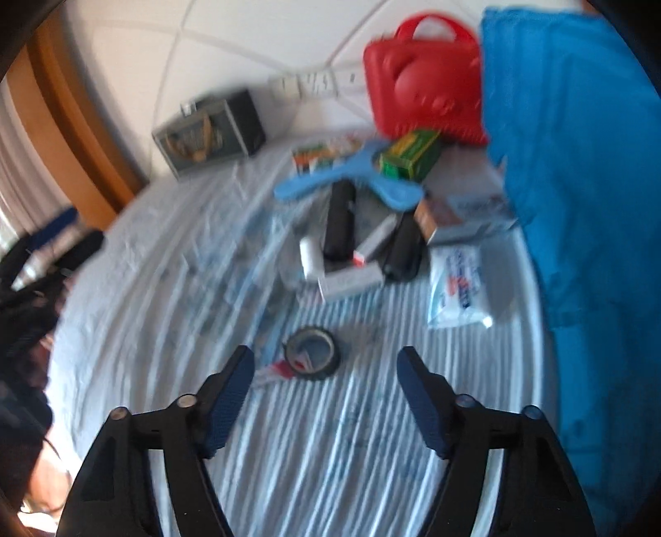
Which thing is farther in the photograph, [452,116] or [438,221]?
[452,116]

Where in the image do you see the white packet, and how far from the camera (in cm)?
(457, 289), 24.7 cm

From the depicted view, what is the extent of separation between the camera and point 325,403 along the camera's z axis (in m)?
0.230

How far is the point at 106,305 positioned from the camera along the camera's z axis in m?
0.404

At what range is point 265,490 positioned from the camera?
0.185 meters

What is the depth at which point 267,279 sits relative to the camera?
339mm

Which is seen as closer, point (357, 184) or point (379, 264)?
point (379, 264)

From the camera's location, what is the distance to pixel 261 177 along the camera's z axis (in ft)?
1.675

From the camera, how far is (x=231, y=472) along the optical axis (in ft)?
0.654

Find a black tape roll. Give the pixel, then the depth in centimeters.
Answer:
(312, 353), 26.1 centimeters

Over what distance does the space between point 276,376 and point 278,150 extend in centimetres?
54.6

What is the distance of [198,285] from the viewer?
36.5 centimetres

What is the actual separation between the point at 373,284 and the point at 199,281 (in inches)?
10.49

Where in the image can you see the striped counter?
[372,455]

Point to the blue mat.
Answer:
(578,207)

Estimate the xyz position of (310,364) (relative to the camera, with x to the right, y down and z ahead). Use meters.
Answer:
(-0.015, 0.085, 0.252)

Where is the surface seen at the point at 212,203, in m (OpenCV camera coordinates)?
(-0.245, -0.168, 0.499)

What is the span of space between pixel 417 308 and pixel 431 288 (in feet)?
0.091

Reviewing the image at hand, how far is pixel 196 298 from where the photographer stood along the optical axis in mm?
349

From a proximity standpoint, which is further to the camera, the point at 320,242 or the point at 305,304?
the point at 320,242

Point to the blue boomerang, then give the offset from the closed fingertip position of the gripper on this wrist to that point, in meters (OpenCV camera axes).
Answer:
[331,181], offset (0.009, -0.206, 0.283)

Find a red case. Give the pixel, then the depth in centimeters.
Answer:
[426, 86], 33.4 centimeters

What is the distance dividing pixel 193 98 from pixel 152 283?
1.797ft
